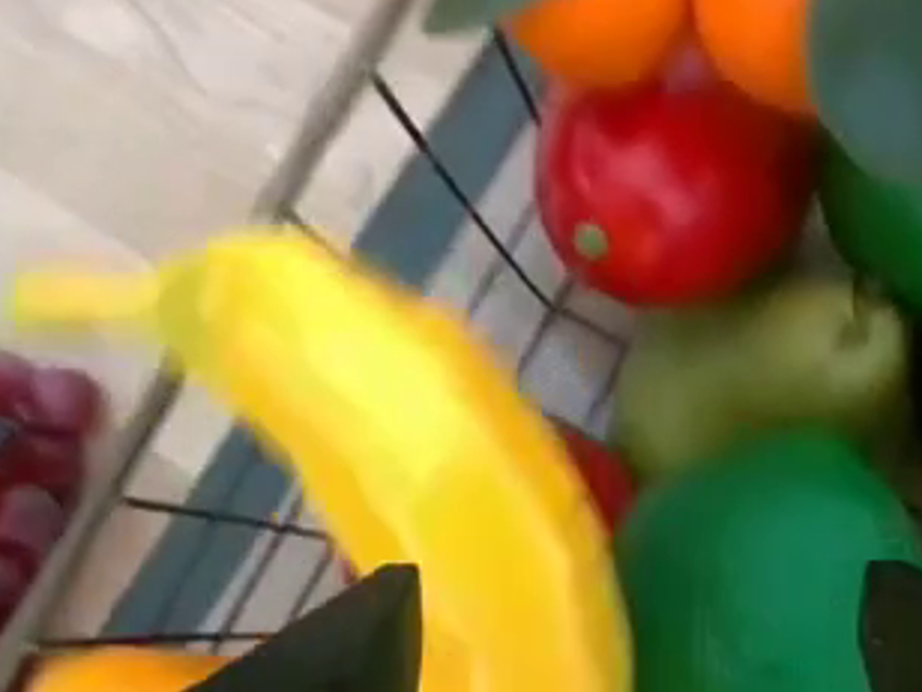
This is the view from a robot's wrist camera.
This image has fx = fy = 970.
- I'm curious how wide the red apple @ x=666, y=184 is. Report lengths in inches.
- about 2.2 in
